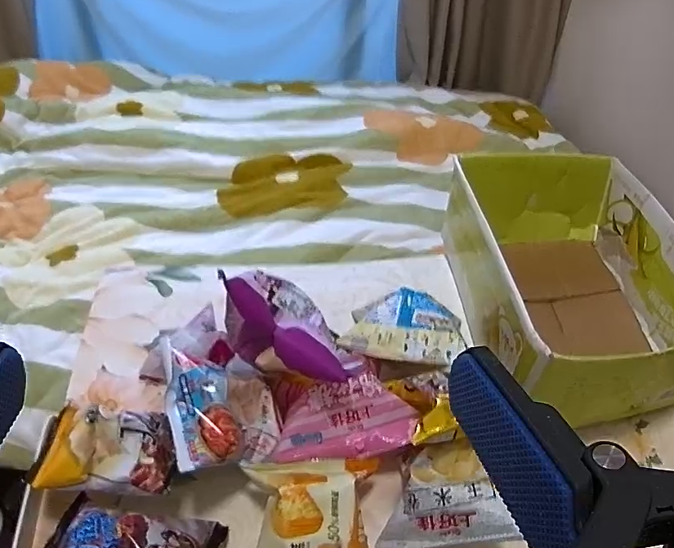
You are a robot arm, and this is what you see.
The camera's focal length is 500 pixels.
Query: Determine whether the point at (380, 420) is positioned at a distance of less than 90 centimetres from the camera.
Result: Yes
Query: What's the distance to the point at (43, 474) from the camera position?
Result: 30.1 centimetres
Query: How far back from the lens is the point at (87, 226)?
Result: 86.7 centimetres
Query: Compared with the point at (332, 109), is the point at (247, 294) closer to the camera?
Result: Yes
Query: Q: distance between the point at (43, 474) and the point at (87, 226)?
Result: 67.0 centimetres
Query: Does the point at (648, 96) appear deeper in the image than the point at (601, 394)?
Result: Yes
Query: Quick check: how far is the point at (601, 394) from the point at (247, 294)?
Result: 32.2 centimetres
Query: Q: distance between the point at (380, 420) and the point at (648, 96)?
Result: 120.0 centimetres
